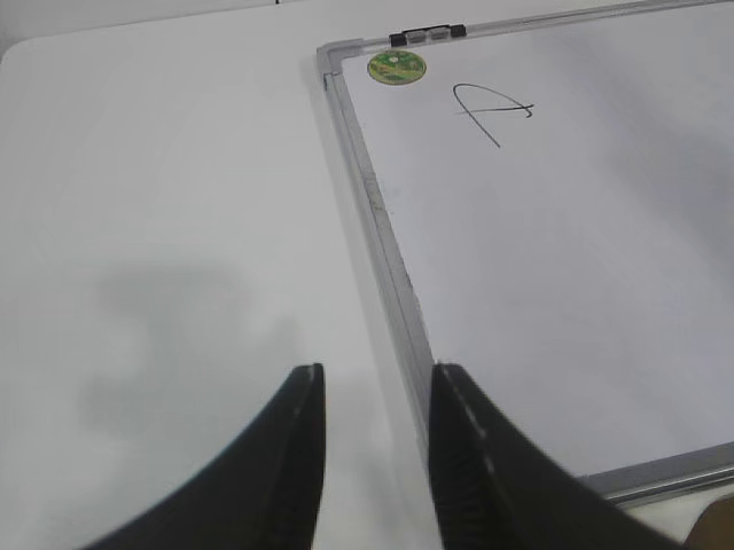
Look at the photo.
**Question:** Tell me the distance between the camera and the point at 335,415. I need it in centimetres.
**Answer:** 33

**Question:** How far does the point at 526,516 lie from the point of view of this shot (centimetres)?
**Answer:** 7

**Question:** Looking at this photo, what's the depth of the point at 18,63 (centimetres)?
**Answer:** 56

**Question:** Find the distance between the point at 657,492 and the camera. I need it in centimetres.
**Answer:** 30

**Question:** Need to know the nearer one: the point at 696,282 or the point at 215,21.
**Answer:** point at 696,282

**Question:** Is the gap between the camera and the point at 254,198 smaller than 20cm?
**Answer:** no

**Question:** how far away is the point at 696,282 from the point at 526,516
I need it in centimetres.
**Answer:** 37

